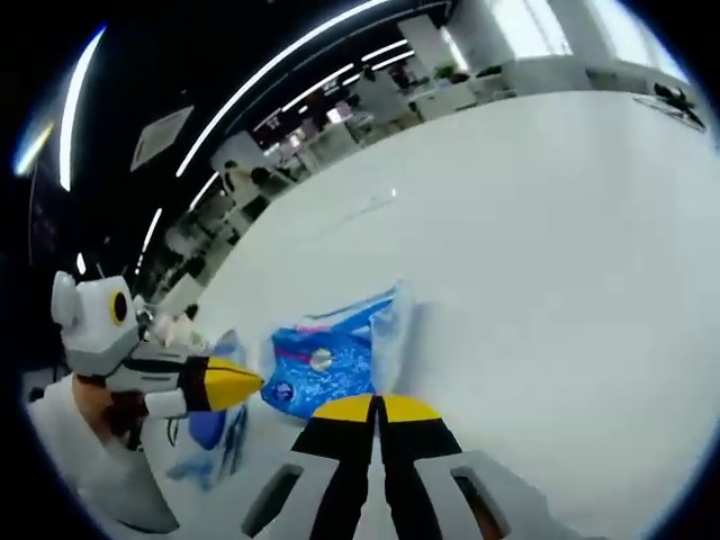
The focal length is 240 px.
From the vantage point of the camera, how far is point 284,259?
431 millimetres

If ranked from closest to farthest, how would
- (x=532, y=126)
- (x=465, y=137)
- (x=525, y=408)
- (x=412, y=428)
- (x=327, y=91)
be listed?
1. (x=412, y=428)
2. (x=525, y=408)
3. (x=532, y=126)
4. (x=465, y=137)
5. (x=327, y=91)

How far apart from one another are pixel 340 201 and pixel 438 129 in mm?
371

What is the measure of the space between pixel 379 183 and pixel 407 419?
44.1 centimetres

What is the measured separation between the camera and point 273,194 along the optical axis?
2.710 m

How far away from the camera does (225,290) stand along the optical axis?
52.7 cm

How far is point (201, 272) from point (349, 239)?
14.642 ft

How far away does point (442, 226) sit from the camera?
0.252 meters

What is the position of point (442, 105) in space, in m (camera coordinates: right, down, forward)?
(0.870, -2.143, 2.243)

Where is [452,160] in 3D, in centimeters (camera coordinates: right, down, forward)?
(14.3, -21.0, 36.3)

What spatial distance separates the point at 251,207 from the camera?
2.984m

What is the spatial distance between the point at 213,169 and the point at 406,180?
14.893 feet

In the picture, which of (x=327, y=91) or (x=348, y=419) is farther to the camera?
(x=327, y=91)

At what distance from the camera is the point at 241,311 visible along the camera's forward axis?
1.258ft

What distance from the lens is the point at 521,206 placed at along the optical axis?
0.207 m

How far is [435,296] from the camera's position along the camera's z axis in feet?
0.634

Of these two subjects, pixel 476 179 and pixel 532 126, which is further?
pixel 532 126
